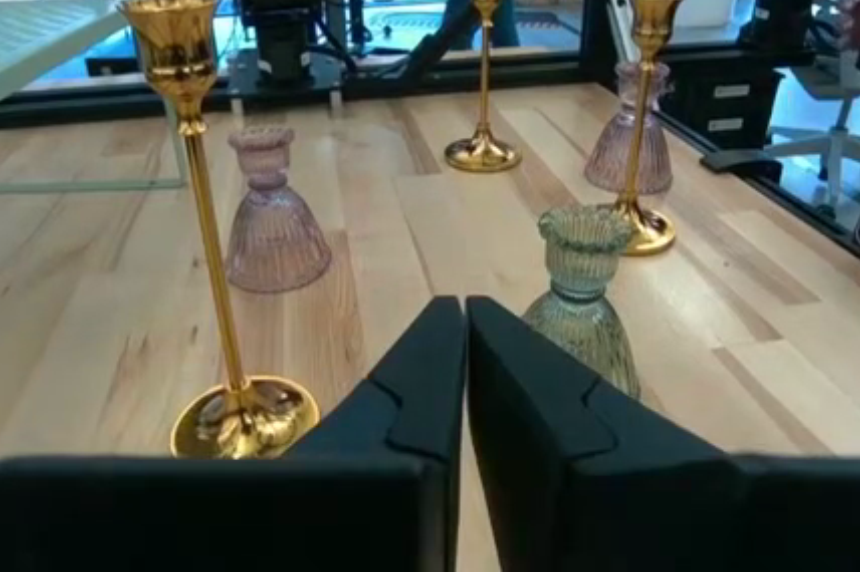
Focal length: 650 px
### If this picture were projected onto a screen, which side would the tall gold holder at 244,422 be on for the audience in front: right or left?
Left.

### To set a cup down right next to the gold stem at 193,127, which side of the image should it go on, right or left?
Left.

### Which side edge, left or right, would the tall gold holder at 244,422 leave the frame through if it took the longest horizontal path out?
Right.

